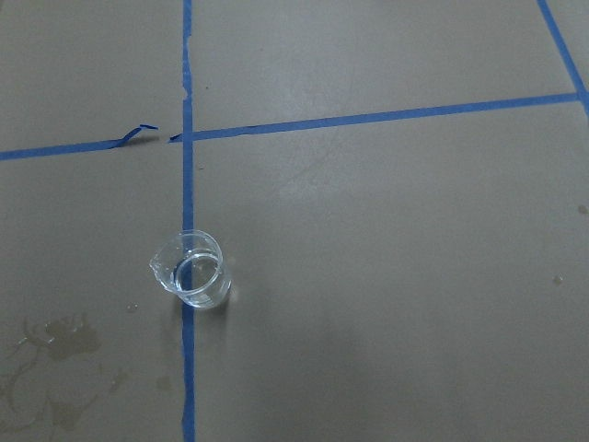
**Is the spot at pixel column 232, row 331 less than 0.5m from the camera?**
yes

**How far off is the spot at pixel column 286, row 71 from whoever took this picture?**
0.450m

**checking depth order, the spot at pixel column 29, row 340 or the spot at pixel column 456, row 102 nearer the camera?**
the spot at pixel column 29, row 340

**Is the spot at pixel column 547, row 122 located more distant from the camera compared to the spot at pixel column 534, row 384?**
yes

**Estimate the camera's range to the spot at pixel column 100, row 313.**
0.355m

